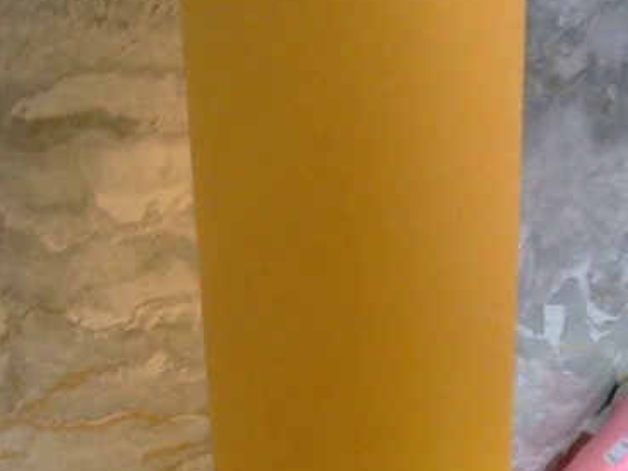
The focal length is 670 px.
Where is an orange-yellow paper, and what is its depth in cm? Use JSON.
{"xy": [353, 5], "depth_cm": 4.9}
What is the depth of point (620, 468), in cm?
37.7
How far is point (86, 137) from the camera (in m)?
0.112
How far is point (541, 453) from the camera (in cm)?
35.6
